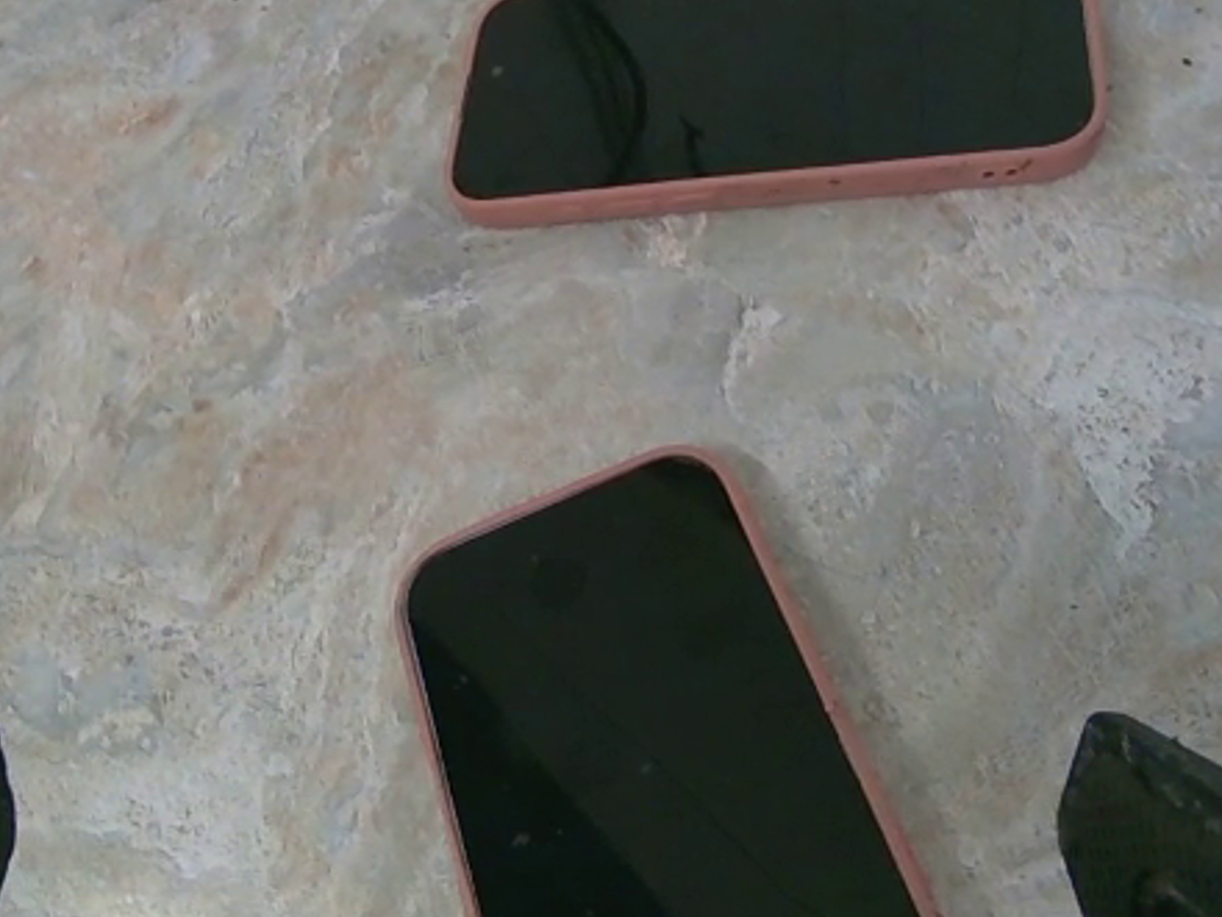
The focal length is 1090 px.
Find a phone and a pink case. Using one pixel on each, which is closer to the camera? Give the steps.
Phone: at (692, 871), depth: about 18.3 cm
Pink case: at (692, 454), depth: about 21.7 cm
Depths: 18.3 < 21.7
Closer to the camera: phone
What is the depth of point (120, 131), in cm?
34.9
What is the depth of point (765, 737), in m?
0.188
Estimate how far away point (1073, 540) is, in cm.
19.4
